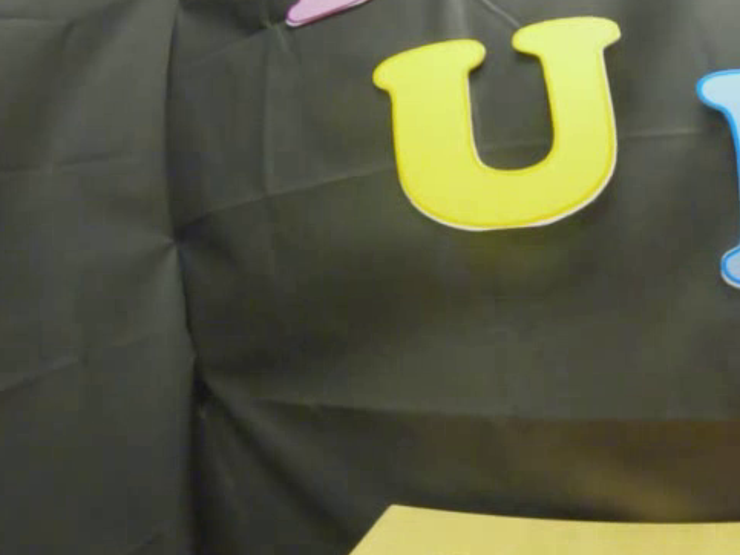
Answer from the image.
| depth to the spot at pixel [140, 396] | 0.873 m |
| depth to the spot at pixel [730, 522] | 0.488 m |
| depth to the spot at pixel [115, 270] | 0.888 m |
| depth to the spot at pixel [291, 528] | 0.890 m |
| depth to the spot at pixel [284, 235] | 0.864 m |
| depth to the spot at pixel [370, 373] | 0.776 m |
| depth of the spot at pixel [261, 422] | 0.904 m |
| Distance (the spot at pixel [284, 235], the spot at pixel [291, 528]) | 0.664 m |
